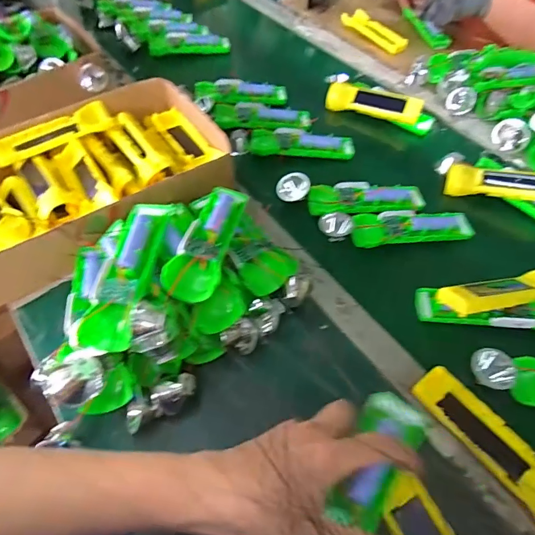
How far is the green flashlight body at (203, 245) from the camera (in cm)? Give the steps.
Opposite edges: (242, 193), (174, 299)
True span ≈ 13.5 cm
Apparent span = √((242 − 174)² + (299 − 193)²) = 126 px
Focal length ≈ 390 px
Distance from the camera = focal length × true span ÷ apparent span = 390 × 13.5 ÷ 126 = 41.8 cm
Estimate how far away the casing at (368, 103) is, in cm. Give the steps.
Opposite edges: (326, 93), (422, 111)
True span ≈ 17.2 cm
Apparent span = √((422 − 326)² + (111 − 93)²) = 98 px
Distance from the camera = focal length × true span ÷ apparent span = 390 × 17.2 ÷ 98 = 68.4 cm
